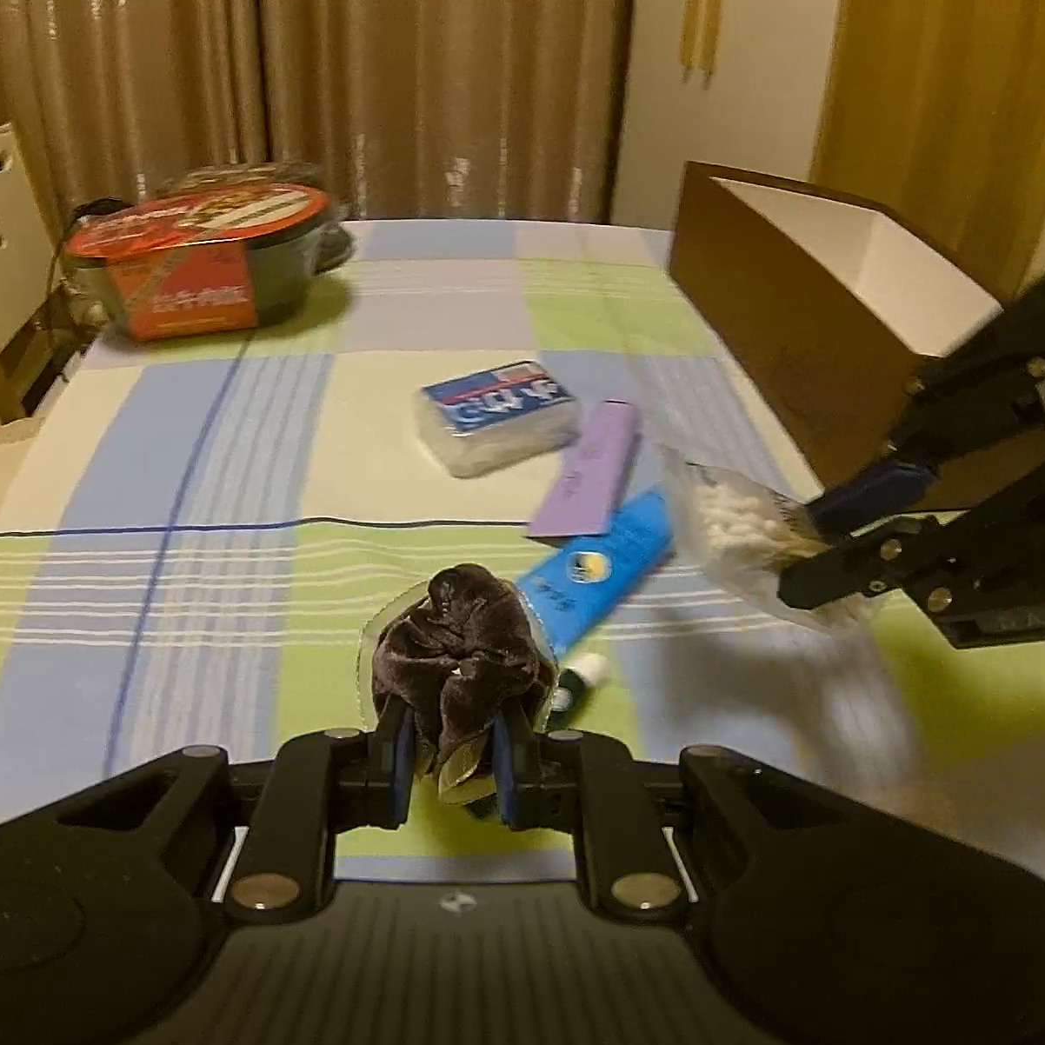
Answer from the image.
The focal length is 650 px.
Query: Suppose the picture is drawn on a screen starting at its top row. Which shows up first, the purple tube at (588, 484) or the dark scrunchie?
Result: The purple tube
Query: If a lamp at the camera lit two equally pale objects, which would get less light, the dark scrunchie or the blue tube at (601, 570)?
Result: The blue tube
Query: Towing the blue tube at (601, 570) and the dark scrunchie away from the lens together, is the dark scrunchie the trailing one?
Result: Yes
